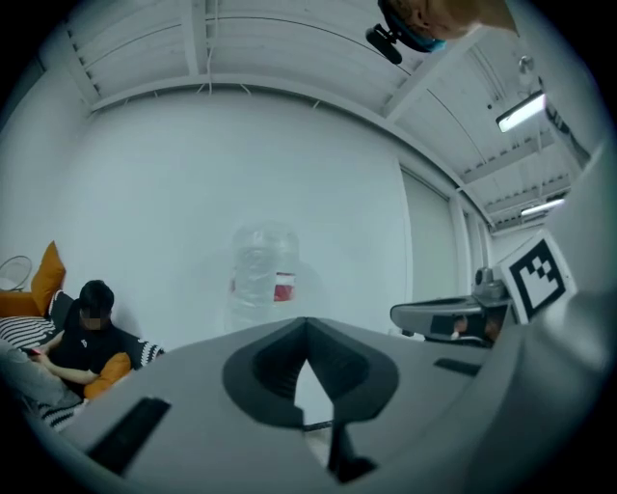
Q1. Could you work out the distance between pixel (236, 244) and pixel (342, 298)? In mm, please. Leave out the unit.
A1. 647

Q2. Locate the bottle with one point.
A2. (263, 280)

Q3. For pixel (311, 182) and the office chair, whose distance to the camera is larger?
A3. Not in frame

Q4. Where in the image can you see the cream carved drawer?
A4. Not found

